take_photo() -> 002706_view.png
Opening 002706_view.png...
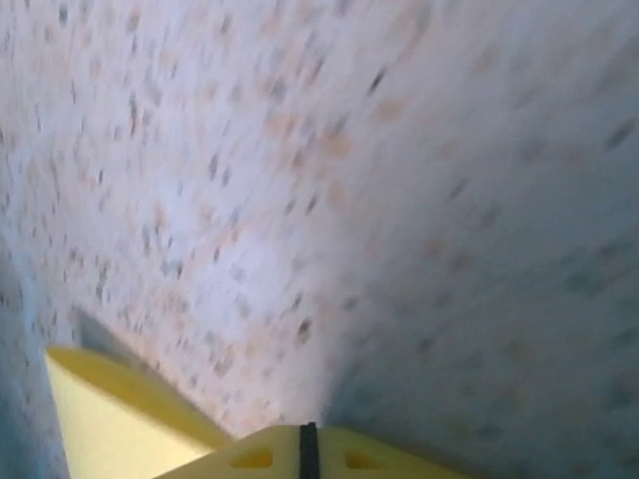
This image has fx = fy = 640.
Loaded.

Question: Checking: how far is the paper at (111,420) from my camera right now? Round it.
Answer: 13 cm

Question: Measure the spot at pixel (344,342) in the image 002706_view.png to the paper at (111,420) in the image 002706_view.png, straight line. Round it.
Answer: 7 cm

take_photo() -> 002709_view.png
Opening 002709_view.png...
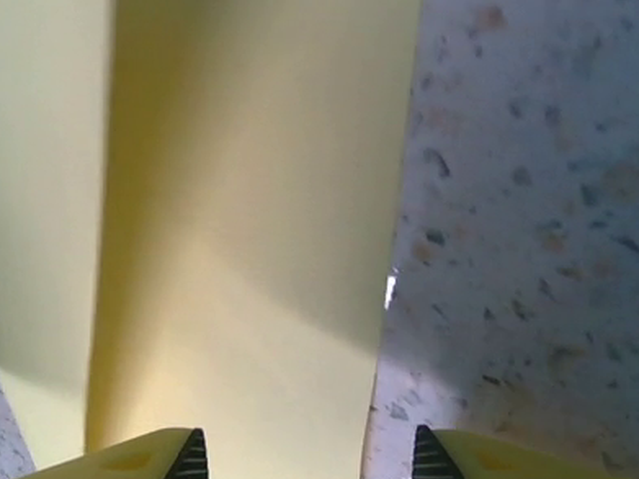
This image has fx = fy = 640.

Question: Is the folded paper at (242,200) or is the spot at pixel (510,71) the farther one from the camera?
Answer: the folded paper at (242,200)

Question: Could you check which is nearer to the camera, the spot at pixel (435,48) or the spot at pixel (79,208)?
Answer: the spot at pixel (435,48)

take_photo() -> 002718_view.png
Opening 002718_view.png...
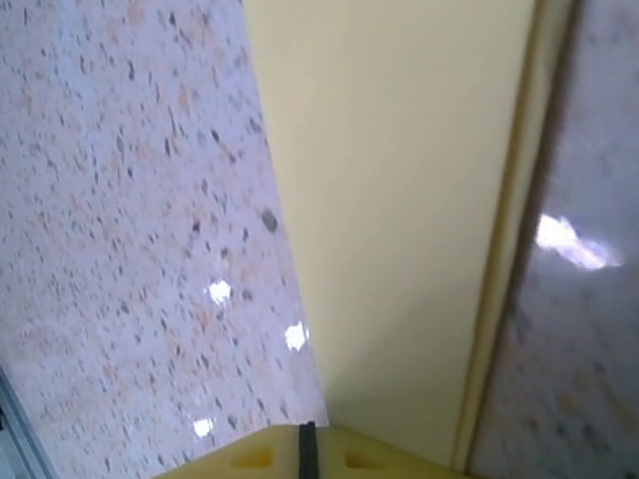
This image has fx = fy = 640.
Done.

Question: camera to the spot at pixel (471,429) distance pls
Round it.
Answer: 7 cm

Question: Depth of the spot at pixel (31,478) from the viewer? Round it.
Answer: 30 cm

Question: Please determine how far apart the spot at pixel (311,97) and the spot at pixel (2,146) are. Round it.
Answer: 16 cm

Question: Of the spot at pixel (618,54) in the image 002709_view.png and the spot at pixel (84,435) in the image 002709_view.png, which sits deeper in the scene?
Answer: the spot at pixel (84,435) in the image 002709_view.png

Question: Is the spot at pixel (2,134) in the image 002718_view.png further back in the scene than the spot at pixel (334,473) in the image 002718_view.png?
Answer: yes

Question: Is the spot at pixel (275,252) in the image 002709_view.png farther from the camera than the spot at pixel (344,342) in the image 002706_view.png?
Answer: yes

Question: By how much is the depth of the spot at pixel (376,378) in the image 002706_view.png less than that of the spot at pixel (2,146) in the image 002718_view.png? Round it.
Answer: 12 cm

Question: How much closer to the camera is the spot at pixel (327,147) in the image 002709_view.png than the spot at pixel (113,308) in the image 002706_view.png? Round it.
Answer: 4 cm

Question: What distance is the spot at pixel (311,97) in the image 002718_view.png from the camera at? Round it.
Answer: 8 cm

